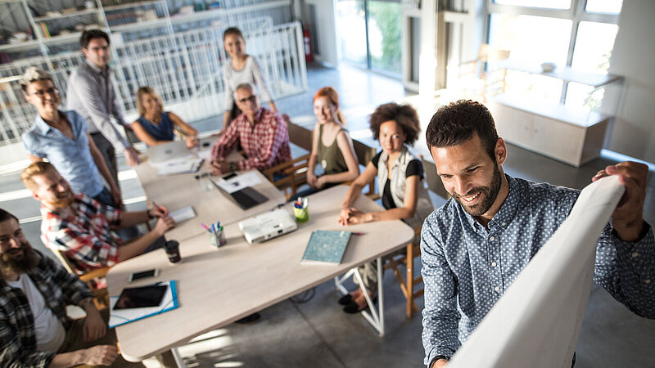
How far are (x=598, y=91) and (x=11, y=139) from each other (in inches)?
321

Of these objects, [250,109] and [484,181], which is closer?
[484,181]

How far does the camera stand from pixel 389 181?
2699 millimetres

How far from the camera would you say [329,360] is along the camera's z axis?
2.61 metres

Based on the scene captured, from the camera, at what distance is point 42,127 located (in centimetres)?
294

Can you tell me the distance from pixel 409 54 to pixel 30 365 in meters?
6.57

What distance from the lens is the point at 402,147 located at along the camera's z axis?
2.61m

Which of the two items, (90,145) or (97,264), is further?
(90,145)

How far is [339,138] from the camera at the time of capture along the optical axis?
316cm

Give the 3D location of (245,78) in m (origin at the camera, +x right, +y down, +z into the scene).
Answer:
(-0.79, -1.01, 4.05)

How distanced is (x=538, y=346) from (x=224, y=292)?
5.95 feet

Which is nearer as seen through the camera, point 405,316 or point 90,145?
point 405,316

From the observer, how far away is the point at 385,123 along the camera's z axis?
2.57 metres

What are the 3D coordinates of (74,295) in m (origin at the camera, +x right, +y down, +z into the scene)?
(-1.37, 0.61, 2.29)

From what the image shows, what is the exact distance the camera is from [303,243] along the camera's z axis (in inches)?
93.8

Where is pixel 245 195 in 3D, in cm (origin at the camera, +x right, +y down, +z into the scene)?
(-57, 8, 290)

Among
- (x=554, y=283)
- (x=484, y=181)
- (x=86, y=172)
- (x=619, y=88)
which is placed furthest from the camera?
(x=619, y=88)

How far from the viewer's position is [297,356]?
266cm

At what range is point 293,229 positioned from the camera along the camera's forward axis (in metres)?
2.49

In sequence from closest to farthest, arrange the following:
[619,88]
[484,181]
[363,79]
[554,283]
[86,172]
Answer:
[554,283], [484,181], [86,172], [619,88], [363,79]

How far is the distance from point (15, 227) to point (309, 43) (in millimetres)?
8089

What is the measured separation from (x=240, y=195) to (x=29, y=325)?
4.46 feet

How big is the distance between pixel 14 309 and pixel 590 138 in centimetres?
503
